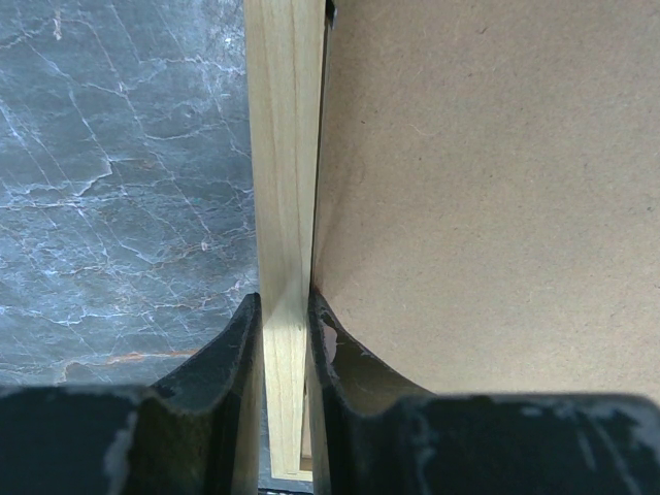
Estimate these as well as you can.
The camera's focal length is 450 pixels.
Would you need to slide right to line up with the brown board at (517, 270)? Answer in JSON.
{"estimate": true}
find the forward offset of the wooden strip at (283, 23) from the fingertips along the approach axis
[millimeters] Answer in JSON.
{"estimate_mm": 7}
